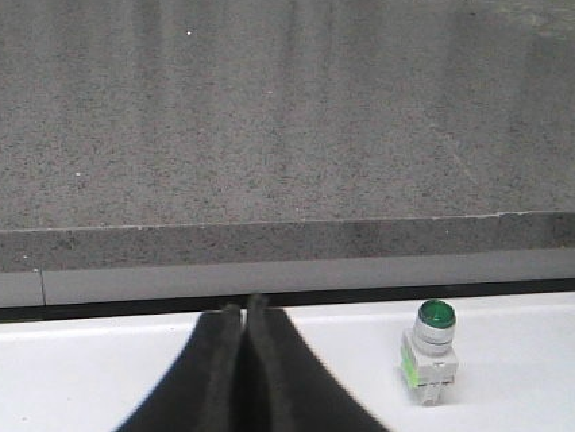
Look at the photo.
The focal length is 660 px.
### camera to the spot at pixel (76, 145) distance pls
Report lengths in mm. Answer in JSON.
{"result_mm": 594}

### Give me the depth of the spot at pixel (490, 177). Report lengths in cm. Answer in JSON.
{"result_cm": 60.9}

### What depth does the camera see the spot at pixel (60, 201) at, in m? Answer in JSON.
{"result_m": 0.517}

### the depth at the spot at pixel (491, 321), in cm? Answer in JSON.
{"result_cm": 59.4}

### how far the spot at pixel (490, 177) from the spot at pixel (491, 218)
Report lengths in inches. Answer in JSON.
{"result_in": 2.5}

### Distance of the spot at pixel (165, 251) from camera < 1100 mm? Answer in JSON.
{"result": true}

